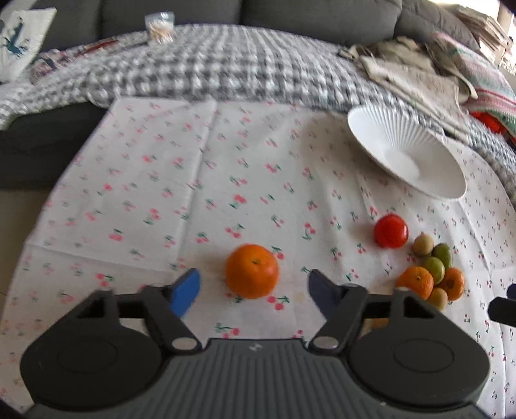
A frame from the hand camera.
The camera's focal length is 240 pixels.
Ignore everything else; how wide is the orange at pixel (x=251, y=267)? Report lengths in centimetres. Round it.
I'd put it at 4 centimetres.
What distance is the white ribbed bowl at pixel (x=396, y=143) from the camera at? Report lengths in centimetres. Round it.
Somewhere near 34 centimetres.
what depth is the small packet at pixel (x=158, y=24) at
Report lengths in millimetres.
It's about 398 millimetres away.
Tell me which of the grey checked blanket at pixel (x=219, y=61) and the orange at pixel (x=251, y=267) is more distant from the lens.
I'd go with the grey checked blanket.
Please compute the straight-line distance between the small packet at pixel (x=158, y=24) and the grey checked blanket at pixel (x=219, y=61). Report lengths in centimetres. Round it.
They're about 25 centimetres apart.
